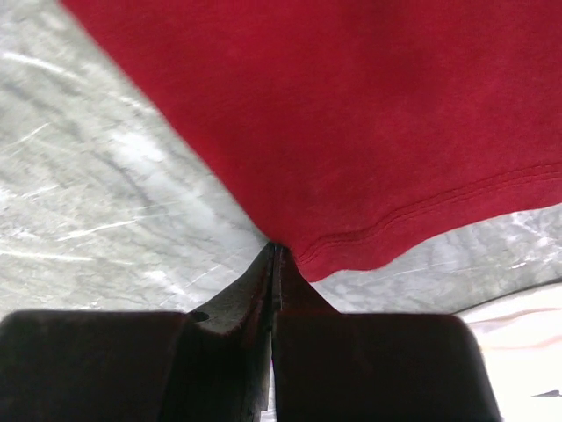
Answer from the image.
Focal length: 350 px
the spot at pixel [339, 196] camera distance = 5.1 inches
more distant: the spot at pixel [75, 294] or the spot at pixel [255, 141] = the spot at pixel [75, 294]
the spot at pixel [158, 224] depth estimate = 5.2 inches
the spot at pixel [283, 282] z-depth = 3.9 inches
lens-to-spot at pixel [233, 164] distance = 4.5 inches
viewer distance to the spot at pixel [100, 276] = 5.9 inches
